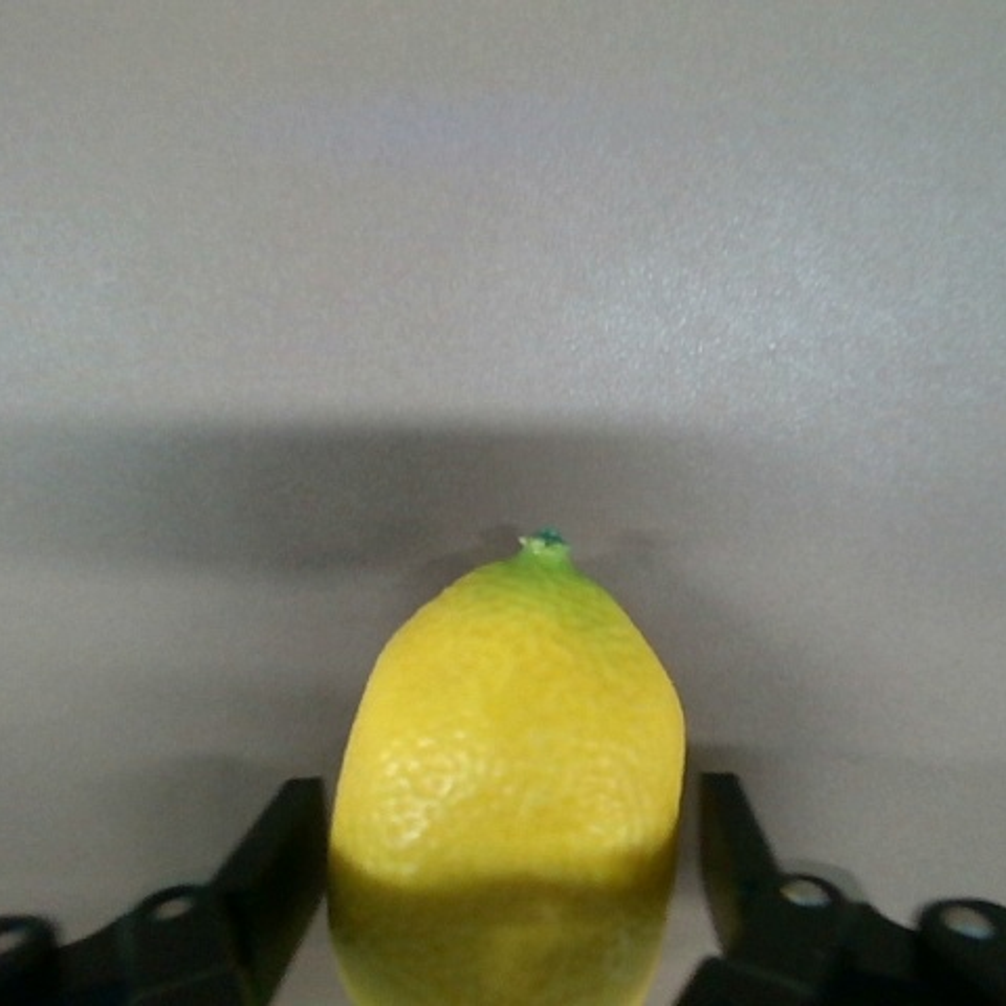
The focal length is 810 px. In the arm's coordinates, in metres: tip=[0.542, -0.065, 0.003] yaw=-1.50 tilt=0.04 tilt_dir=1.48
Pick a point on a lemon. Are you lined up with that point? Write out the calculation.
Lemon: at (504, 839)
Spot straight below the gripper: (513, 801)
Offset right in the picture ≈ 0.004 m
Offset up in the picture ≈ 0.020 m (as if seen from straight overhead; perspective puts the point's pixel below the landing spot)
Picture right, in the arm's axes = (cos(yaw), sin(yaw)) = (cos(-1.50), sin(-1.50)) = (0.071, -0.997)
Picture up, in the arm's axes = (-sin(yaw), cos(yaw)) = (0.997, 0.071)
Move = offset right × picture right + offset up × picture up = 0.004 × (0.071, -0.997) + 0.020 × (0.997, 0.071) = (0.020, -0.003) m
Target = tip + move = (0.542, -0.065) + (0.020, -0.003) = (0.562, -0.068) m
Length of the move = √(0.020² + (-0.003)²) = 0.02022 m
Lined up (within 0.02 m)? 0.02022 ≥ 0.02, so no
